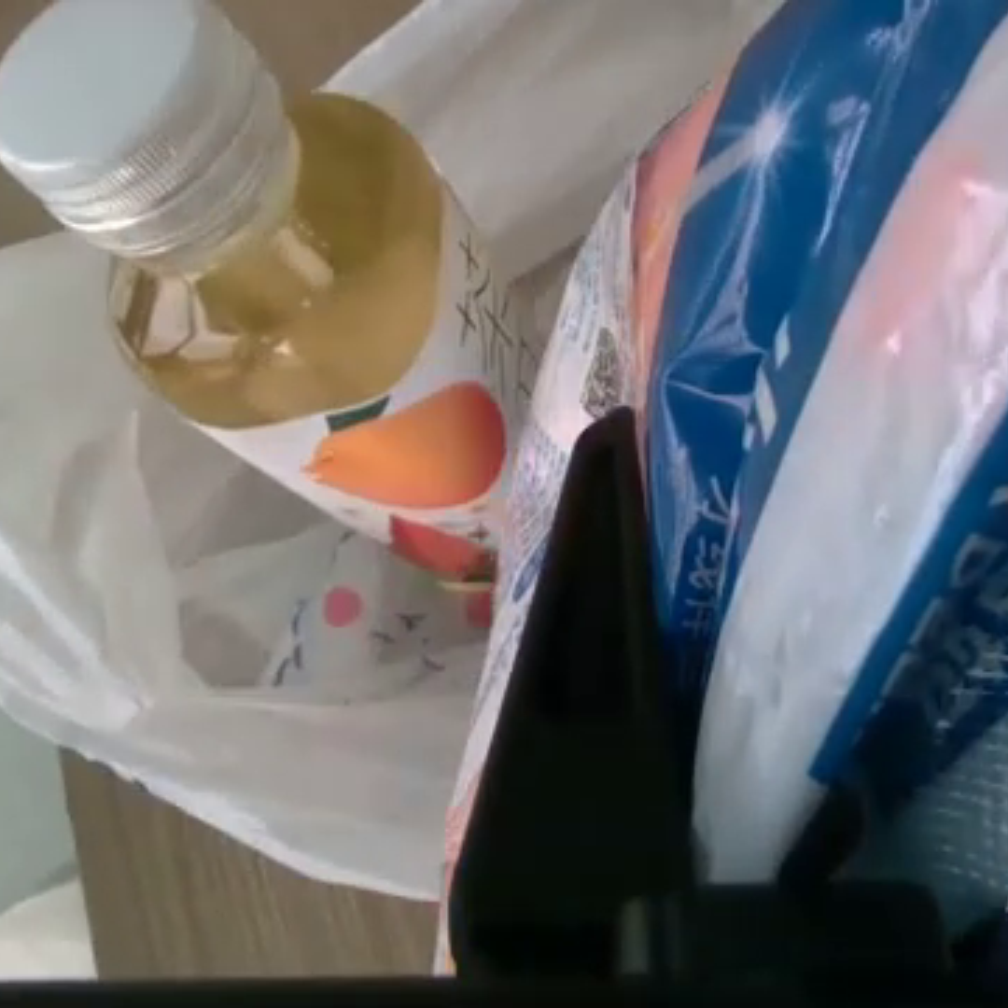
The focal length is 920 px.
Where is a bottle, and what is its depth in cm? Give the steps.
Location: (315, 317)
Endpoints: (184, 415), (375, 109)
Span in the image = √((375 − 184)² + (415 − 109)²) = 361 px
Physical span ≈ 6.4 cm
Depth = focal length × physical span / span in the image = 920 × 6.4 / 361 = 16.3 cm
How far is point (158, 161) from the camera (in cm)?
12.5
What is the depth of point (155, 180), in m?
0.127
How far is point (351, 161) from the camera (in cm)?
15.2
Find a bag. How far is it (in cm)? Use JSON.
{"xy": [152, 648], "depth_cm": 20.1}
